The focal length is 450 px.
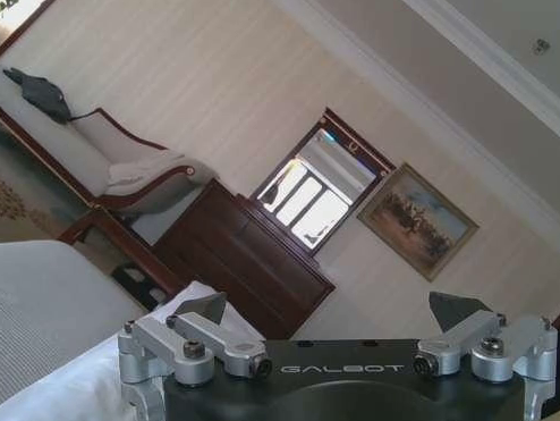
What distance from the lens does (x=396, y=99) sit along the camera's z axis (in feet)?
11.93

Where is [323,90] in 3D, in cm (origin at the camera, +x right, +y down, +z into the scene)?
(36.5, -99.9, 367.8)

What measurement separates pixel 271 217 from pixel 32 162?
5.988 feet

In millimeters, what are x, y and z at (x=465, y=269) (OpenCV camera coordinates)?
(1515, 481, 3580)

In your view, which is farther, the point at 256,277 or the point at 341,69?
the point at 341,69

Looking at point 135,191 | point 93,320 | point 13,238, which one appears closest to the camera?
point 93,320

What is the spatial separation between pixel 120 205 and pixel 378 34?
2.20 m

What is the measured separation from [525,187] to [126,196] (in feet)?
10.00

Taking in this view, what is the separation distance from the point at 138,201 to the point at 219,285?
2.595ft

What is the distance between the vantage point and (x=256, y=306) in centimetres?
318.5

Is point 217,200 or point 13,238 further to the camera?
point 217,200

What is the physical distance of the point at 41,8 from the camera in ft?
12.36

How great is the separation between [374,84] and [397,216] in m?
1.11

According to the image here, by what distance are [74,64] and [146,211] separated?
4.934 feet

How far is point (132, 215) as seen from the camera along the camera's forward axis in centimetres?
338.4

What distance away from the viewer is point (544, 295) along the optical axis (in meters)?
3.54

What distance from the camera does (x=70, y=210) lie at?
318.7cm

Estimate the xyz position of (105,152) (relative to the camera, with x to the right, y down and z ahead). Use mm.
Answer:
(-1354, -454, 3551)

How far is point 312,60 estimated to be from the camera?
369.0cm

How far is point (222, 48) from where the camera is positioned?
3722 millimetres

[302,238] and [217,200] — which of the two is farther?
[302,238]

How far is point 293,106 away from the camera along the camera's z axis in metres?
3.68

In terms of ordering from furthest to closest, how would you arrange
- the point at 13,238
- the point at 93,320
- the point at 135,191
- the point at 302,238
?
the point at 302,238 > the point at 135,191 > the point at 13,238 > the point at 93,320
